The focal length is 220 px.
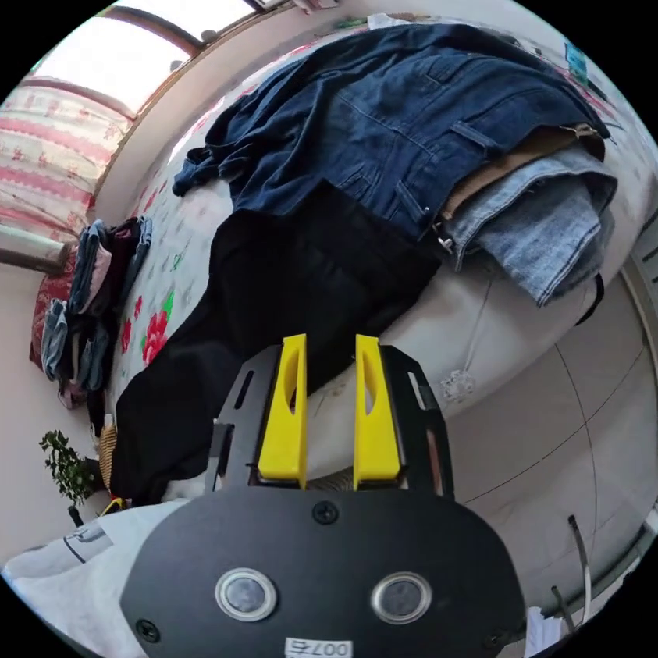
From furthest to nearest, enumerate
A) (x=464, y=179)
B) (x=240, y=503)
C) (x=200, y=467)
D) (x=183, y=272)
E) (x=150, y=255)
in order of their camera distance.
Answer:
(x=150, y=255) > (x=183, y=272) > (x=200, y=467) > (x=464, y=179) > (x=240, y=503)

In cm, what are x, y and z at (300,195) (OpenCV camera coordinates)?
(-3.8, -18.4, 27.1)

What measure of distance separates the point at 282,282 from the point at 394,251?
0.12 m

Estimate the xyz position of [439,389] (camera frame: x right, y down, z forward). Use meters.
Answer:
(0.099, 0.052, 0.177)

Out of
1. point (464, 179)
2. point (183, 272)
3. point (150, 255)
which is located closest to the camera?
point (464, 179)

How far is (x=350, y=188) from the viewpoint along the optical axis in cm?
23.3

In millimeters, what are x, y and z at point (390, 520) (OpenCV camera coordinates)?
(16, 46, 39)

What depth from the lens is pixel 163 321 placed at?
40.7 centimetres

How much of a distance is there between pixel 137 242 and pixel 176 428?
2.309 feet

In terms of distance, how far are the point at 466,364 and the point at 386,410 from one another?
0.14m

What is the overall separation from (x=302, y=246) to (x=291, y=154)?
0.18 meters

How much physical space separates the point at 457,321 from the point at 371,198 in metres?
0.15

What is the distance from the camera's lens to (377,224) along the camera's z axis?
0.640 feet

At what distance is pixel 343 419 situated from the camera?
20.0cm

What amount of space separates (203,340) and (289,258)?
0.623 feet

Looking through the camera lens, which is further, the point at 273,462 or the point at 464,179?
the point at 464,179

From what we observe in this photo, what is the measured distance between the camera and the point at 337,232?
8.55 inches

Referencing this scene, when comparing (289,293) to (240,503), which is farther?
(289,293)

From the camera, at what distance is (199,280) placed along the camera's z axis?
353 mm

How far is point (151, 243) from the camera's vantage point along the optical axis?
0.59 m

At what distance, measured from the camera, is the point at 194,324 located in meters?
0.31

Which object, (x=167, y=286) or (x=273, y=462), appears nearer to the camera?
(x=273, y=462)

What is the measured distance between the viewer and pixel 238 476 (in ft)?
0.17
